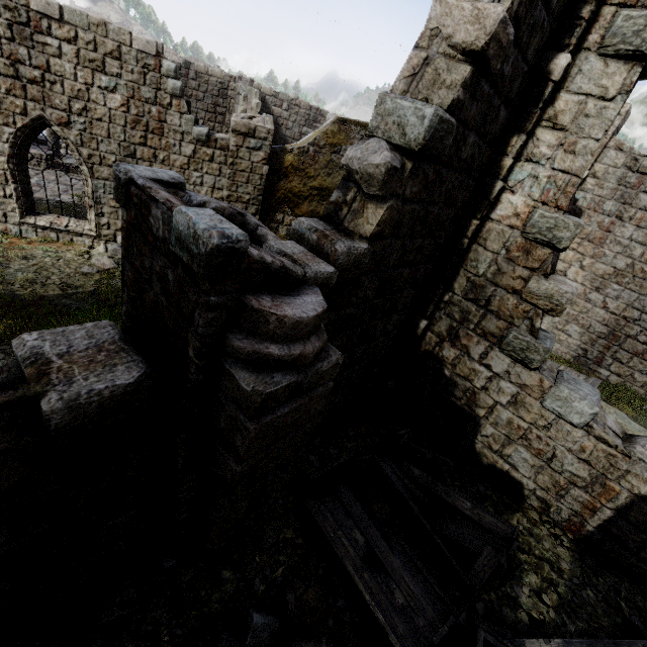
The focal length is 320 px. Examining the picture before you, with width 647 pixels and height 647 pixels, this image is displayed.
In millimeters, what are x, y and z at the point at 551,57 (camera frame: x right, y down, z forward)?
(3146, -3677, 4465)

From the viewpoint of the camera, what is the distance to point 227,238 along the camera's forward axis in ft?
6.29

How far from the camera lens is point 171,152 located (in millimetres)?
10500

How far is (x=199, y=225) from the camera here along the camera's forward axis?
6.28ft

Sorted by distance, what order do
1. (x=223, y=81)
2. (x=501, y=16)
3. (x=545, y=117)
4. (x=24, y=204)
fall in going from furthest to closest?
(x=223, y=81) → (x=24, y=204) → (x=545, y=117) → (x=501, y=16)

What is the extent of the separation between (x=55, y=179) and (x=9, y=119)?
919 cm

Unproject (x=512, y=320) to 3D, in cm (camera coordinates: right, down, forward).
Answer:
(332, -4, 569)

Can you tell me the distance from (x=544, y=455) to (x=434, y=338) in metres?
2.80

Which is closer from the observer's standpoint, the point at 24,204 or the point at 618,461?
the point at 618,461

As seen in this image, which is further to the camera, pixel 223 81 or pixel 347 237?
pixel 223 81

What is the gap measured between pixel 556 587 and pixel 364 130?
13035 mm

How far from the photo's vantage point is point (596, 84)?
446 cm

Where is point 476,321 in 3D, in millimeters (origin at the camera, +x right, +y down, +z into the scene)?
(2878, -28, 6078)

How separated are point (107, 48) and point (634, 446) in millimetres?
14770

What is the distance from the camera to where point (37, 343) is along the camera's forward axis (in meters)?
2.23

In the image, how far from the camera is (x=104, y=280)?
9.58 m

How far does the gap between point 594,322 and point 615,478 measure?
928 cm

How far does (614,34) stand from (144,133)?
36.9 feet

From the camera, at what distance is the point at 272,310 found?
223 centimetres

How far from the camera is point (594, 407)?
5.14 m

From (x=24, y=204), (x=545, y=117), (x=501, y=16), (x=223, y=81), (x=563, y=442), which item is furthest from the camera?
(x=223, y=81)

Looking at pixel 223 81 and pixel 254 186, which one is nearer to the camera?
pixel 254 186

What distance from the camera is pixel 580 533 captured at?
5715 mm
